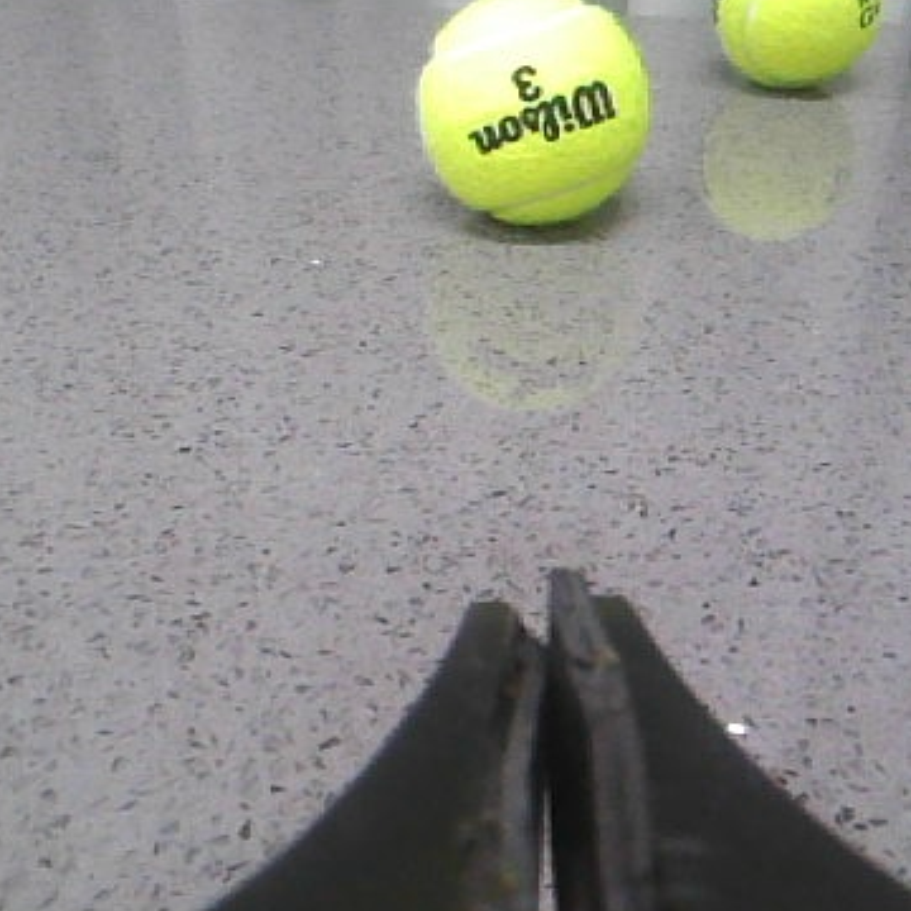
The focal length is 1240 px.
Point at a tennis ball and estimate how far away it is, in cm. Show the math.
Position in the image: (535, 89)
Endpoints: (418, 103), (649, 103)
Apparent size = 649 - 418 = 231 px
Physical size ≈ 6.7 cm
Distance from the camera = focal length · physical size / apparent size = 1240 · 6.7 / 231 = 36.0 cm
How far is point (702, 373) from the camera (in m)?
0.298
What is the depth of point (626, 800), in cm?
8.2
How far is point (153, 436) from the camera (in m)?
0.269
